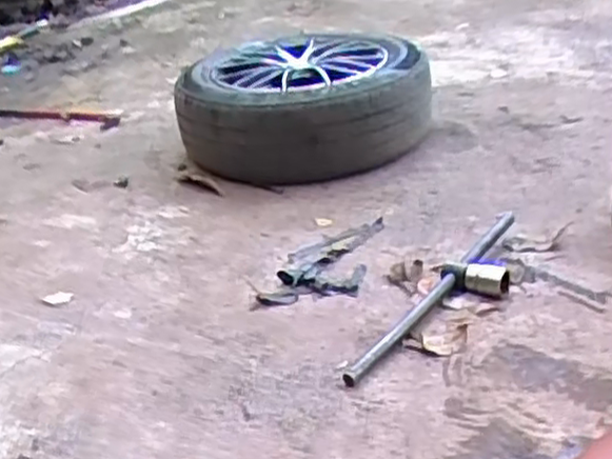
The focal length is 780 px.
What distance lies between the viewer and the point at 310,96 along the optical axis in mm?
1513

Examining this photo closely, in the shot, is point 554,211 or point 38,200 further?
point 38,200

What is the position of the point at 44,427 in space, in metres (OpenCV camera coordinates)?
(-0.324, 0.246, 0.967)

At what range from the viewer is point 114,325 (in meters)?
1.16

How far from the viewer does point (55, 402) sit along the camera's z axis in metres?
1.01

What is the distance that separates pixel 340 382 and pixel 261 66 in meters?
0.91

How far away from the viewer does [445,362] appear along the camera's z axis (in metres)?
1.01

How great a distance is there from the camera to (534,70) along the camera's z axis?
212.3 centimetres

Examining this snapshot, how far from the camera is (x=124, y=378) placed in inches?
41.32

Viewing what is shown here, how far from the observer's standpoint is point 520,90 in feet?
6.46

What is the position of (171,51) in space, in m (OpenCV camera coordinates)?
(-0.438, -0.580, 2.541)

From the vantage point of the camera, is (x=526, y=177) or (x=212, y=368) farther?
(x=526, y=177)

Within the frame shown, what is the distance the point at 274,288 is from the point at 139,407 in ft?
0.99

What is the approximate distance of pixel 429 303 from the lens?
3.646 ft

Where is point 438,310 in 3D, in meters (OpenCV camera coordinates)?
(0.186, 0.113, 1.103)

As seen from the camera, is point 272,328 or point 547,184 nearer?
point 272,328

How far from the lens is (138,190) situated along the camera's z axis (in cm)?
164.7

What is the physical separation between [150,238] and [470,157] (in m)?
0.70

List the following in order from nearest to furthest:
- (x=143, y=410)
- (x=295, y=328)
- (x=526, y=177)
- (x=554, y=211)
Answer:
(x=143, y=410) → (x=295, y=328) → (x=554, y=211) → (x=526, y=177)

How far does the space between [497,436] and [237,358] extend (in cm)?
36.3

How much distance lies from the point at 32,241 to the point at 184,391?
0.58 metres

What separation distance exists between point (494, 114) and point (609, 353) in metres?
0.91

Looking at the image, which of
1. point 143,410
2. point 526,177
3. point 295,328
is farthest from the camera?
point 526,177
